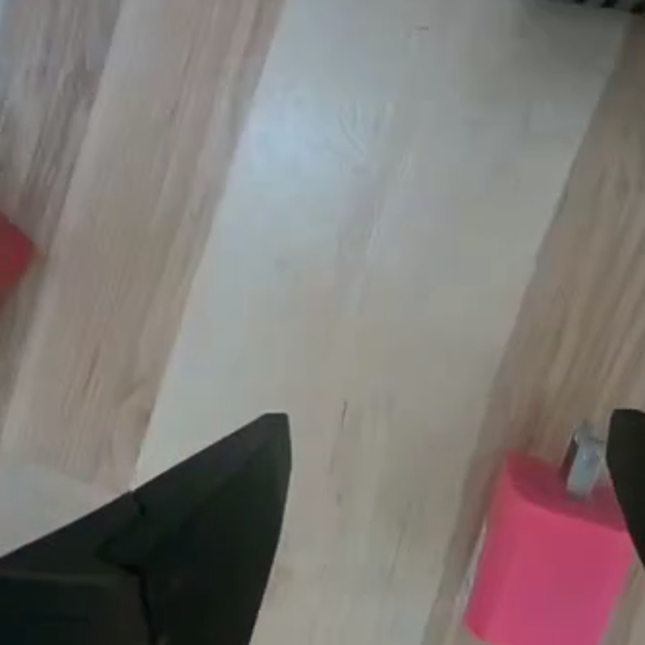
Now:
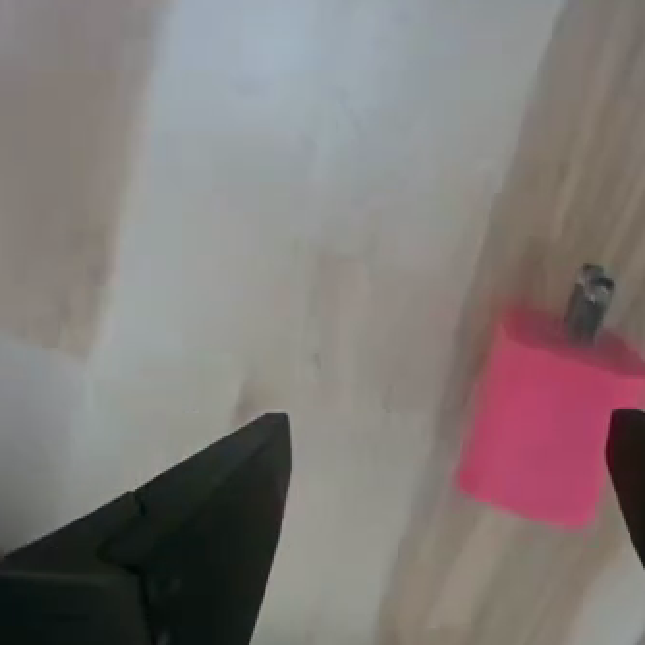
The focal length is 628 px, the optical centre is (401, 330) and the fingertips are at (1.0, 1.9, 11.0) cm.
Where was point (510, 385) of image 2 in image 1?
[515, 528]
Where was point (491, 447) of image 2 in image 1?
[499, 591]
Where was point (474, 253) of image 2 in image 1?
[481, 405]
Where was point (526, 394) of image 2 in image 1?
[530, 543]
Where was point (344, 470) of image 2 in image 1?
[358, 605]
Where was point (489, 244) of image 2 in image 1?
[494, 397]
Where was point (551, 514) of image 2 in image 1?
out of view
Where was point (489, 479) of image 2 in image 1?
[497, 619]
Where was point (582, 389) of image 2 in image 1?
[581, 539]
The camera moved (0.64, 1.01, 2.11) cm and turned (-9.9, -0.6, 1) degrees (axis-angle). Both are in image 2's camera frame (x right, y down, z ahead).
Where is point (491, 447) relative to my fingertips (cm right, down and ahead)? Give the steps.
Match in image 1: (499, 591)
Lens distortion: small, but the parallax is too slight for a reliable depth
Estimated depth ~ 14.1 cm
Right of the camera = (x - centre x) * depth / focal length = (491 - 401) * 14.1 / 628 = 2.0 cm
Down from the camera = (y - centre y) * depth / focal length = (447 - 330) * 14.1 / 628 = 2.6 cm
Offset = (right, down, depth) - fingertips = (2.0, 2.6, 14.1) - (1.0, 1.9, 11.0) = (1.0, 0.7, 3.1) cm
Between the fingers? no
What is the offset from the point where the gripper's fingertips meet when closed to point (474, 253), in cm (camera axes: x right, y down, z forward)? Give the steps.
Match in image 1: (481, 405)
Lens distortion: small
With the camera's turn undone = (481, 405) rotated by (9.9, 0.6, -1) degrees = (488, 295)
Shift in y = 295 - 253 = 42 px
Pixels from centre = 295 - 330 = -35 px
Depth = (focal length * move down - pixels from centre * move ahead) / shift = (628 * 1.01 - (-35) * 2.11) / 42 = (634.28 - (-73.85)) / 42 = 708.13 / 42 = 16.9 cm
Right of the camera = (x - centre x) * depth / focal length = (474 - 401) * 16.9 / 628 = 2.0 cm
Down from the camera = (y - centre y) * depth / focal length = (253 - 330) * 16.9 / 628 = -2.1 cm
Offset = (right, down, depth) - fingertips = (2.0, -2.1, 16.9) - (1.0, 1.9, 11.0) = (1.0, -4.0, 5.9) cm
Between the fingers? no
